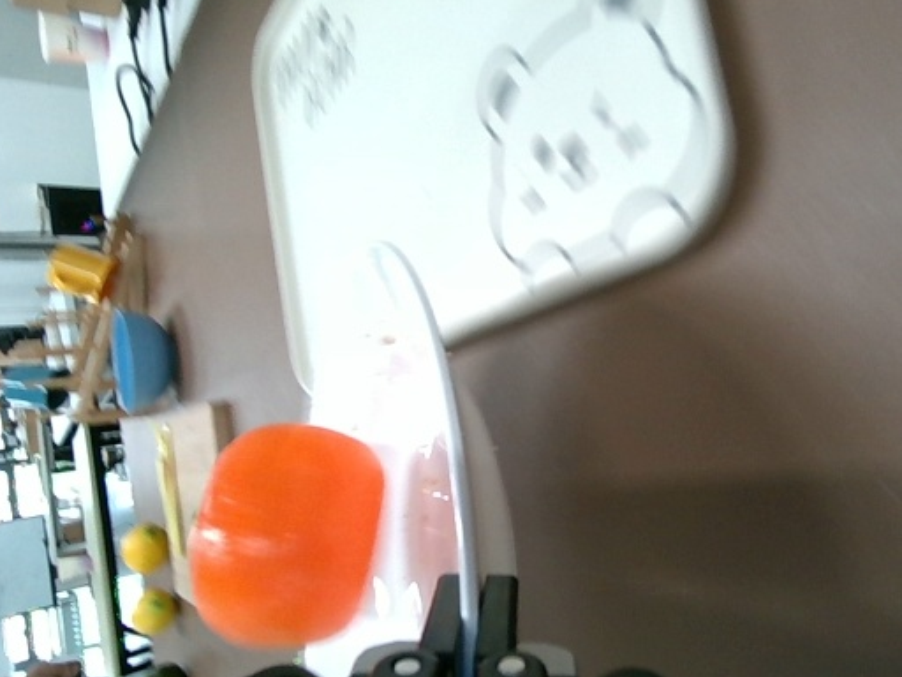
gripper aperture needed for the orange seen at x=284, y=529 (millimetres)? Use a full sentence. The real-world width of the orange seen at x=284, y=529 is close to 51 mm.
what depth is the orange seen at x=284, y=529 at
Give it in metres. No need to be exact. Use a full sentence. The camera sees the orange seen at x=284, y=529 at a depth of 0.19 m.
